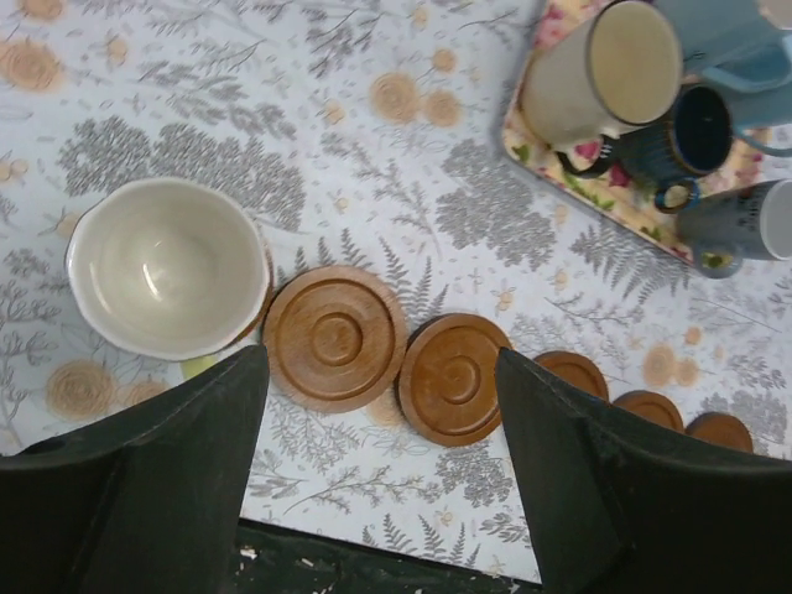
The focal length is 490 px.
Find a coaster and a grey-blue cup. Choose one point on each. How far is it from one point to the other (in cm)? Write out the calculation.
Coaster: pixel (337, 322), depth ~ 36.3 cm
Grey-blue cup: pixel (735, 225), depth ~ 41.5 cm
Gap in the image plane ~ 34.8 cm
Depth gap = 41.5 - 36.3 = 5.2 cm
Total distance = sqrt(gap in the image plane**2 + depth gap**2) = sqrt(34.8**2 + 5.2**2) = 35.2 cm
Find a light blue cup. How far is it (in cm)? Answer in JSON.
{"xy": [733, 40], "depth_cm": 37.4}
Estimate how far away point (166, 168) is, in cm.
32.3
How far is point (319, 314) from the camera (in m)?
0.36
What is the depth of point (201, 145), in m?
0.33
